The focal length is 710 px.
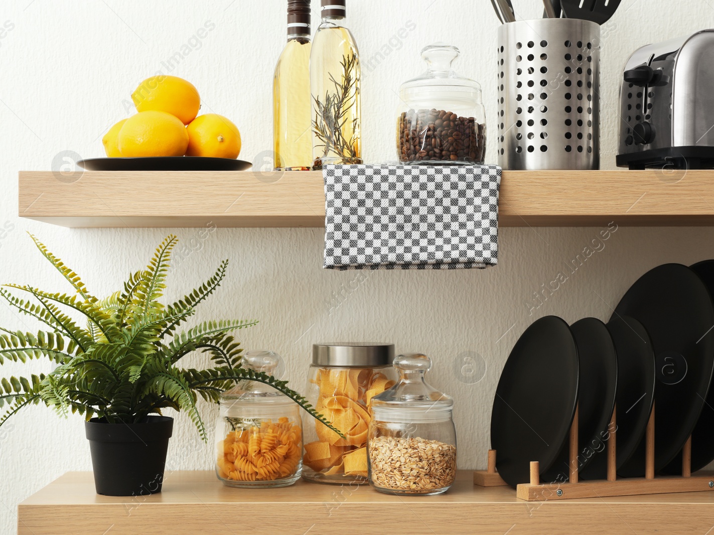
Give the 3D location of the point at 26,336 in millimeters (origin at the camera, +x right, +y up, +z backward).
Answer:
(-431, -90, -929)

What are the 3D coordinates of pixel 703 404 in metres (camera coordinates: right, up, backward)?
(0.45, -0.18, -0.90)

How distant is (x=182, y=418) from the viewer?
1.11 meters

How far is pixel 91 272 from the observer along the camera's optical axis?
112 centimetres

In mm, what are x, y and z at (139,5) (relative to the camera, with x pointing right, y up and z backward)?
(-348, 419, -1134)

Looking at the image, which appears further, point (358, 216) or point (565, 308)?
point (565, 308)

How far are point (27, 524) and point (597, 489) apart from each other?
720 millimetres

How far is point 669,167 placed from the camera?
0.91 meters

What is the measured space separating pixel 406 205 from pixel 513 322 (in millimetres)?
359

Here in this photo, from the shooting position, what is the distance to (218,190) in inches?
33.9

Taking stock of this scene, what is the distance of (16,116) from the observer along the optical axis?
3.69 feet

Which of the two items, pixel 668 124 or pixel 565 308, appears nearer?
pixel 668 124

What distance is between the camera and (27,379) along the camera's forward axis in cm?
111

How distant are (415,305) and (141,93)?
51 cm

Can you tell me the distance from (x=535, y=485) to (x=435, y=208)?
14.8 inches

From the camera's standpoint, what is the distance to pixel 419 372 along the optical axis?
0.96m

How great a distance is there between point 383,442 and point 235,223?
0.38m

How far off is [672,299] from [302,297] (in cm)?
56

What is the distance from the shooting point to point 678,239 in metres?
1.13

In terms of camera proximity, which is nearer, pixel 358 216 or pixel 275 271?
pixel 358 216

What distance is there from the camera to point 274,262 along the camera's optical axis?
3.70 ft
